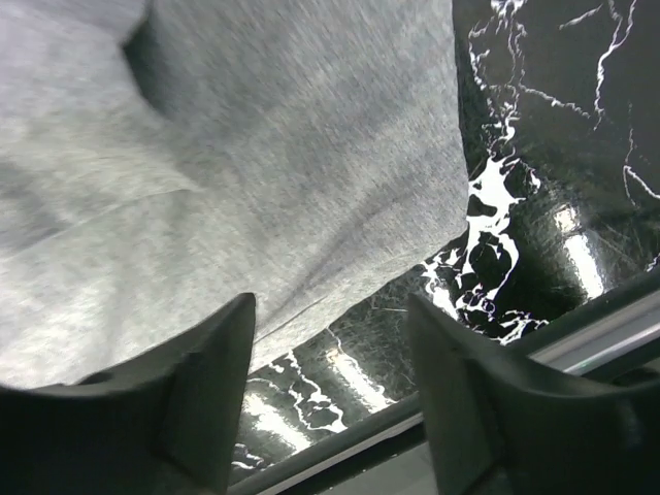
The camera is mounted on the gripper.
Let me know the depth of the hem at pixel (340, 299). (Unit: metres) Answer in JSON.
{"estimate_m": 0.197}

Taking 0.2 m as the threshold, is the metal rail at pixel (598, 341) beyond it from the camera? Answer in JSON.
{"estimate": true}

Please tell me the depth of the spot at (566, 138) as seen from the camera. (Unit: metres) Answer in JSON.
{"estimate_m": 0.171}

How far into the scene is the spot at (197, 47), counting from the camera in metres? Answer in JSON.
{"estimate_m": 0.139}

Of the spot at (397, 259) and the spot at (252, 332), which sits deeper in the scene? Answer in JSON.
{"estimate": "spot at (397, 259)"}

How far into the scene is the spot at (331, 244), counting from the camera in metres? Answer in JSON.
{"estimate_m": 0.182}

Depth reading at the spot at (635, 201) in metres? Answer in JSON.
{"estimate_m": 0.190}

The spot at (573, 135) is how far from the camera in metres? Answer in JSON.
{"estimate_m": 0.170}

